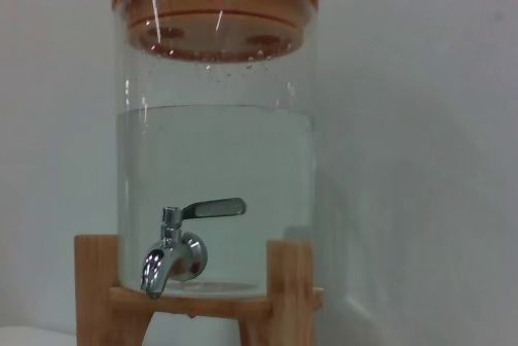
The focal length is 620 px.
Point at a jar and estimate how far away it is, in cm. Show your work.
Location: (215, 88)
Edges: (117, 148), (313, 148)
Span in the image = 313 − 117 = 196 px
Physical span ≈ 14.2 cm
Depth = focal length × physical span ÷ span in the image = 620 × 14.2 ÷ 196 = 44.9 cm
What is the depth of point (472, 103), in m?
0.485
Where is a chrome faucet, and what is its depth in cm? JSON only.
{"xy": [178, 257], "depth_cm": 39.3}
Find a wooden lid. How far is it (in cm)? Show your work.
Location: (247, 31)
Edges: (128, 31), (303, 31)
Span in the image = 303 − 128 = 175 px
Physical span ≈ 12.2 cm
Depth = focal length × physical span ÷ span in the image = 620 × 12.2 ÷ 175 = 43.2 cm
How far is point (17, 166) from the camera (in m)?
0.860
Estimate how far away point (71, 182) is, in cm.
79.3
